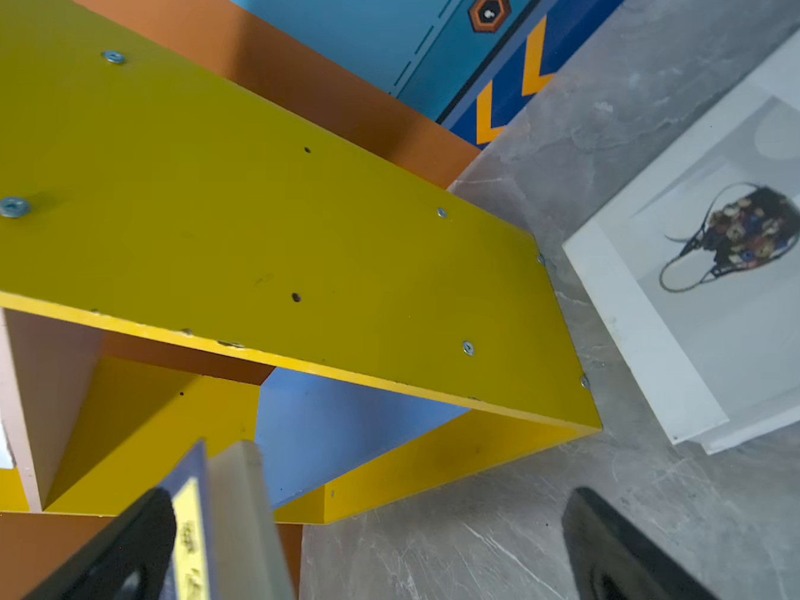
In the camera's view, shifting the gripper which way, left or right, would narrow the sideways gap to the white book near (762, 264)?
A. left B. right
Answer: B.
To drop the white book near (762, 264) out of the shot soonest, which way should the camera pan, right or left?
A. left B. right
Answer: A.
